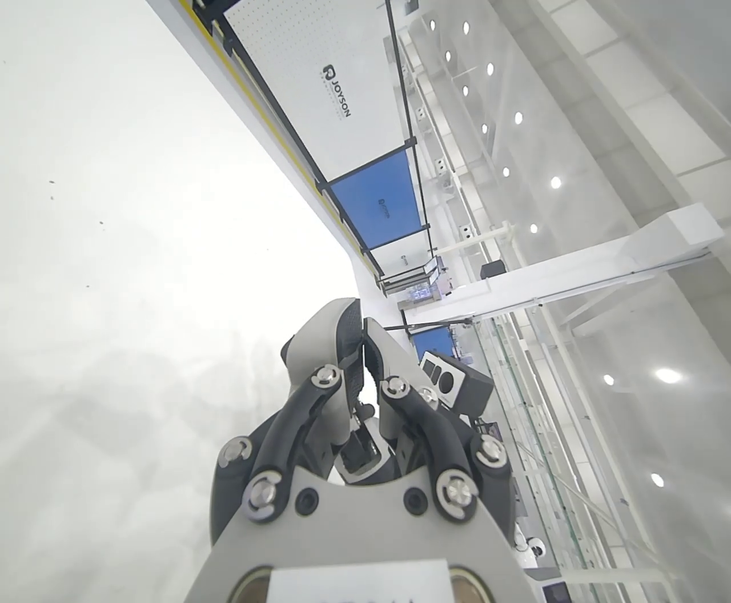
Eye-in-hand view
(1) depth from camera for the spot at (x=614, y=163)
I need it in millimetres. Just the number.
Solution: 3129
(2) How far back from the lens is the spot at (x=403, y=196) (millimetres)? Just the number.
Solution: 2951
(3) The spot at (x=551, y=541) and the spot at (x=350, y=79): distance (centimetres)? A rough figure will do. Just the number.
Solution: 737
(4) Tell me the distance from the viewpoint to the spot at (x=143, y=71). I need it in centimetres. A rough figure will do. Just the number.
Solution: 24
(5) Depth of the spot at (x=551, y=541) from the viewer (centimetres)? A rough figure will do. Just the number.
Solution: 458
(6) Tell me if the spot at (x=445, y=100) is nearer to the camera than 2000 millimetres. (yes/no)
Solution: No.
